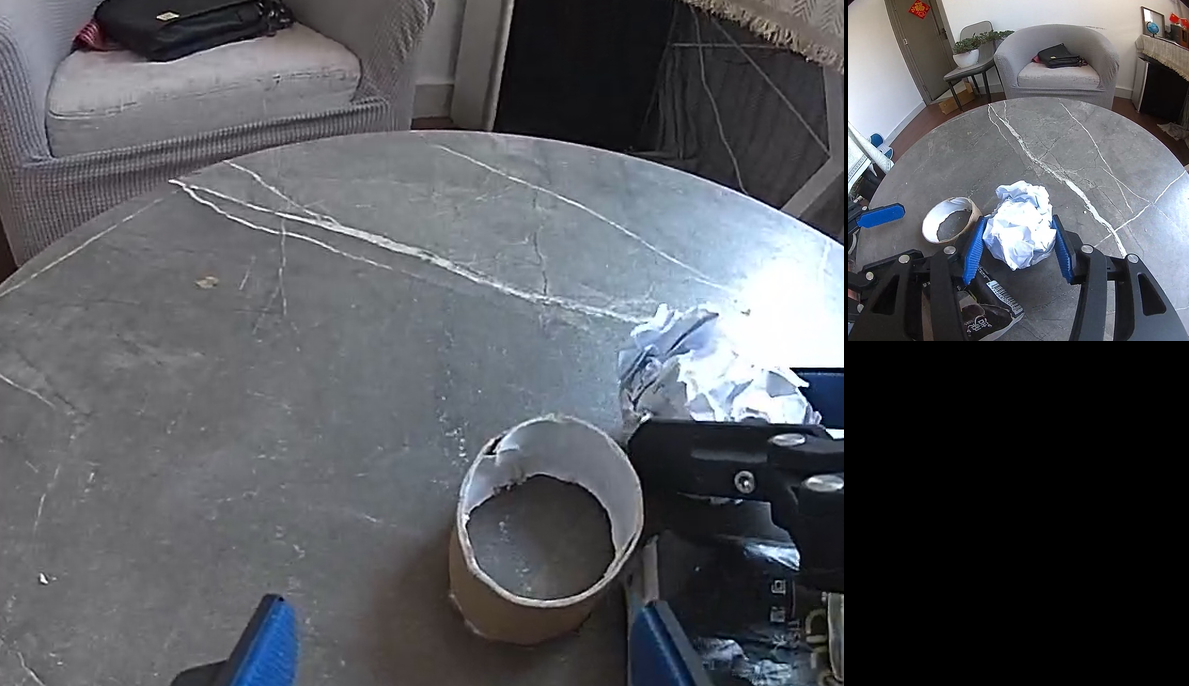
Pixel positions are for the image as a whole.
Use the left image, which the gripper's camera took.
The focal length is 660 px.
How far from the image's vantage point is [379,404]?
7.44 inches

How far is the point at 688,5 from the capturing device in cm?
141.2

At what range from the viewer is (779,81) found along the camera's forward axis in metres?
1.234

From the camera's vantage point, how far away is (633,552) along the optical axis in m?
0.140

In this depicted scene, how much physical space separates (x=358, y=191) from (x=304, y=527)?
0.567 feet

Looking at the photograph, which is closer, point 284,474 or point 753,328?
point 284,474

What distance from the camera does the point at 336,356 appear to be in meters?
0.203

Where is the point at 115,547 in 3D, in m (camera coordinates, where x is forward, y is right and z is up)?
(0.145, -0.077, -0.048)

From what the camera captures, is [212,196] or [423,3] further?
[423,3]

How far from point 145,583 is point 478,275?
15.8 cm

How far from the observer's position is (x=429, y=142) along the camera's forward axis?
1.093ft

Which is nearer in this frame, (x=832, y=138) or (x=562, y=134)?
(x=832, y=138)

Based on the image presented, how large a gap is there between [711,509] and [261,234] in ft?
0.632

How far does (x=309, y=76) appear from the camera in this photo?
921 mm

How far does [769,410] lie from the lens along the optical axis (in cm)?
15.4

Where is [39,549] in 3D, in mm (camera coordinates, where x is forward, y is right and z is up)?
(142, -99, -49)

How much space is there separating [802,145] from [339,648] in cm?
146.2

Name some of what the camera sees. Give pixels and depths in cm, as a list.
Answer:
- paper ball (692, 365): 16.4 cm
- cloth-covered desk (842, 3): 66.2 cm
- tape roll (543, 547): 15.6 cm
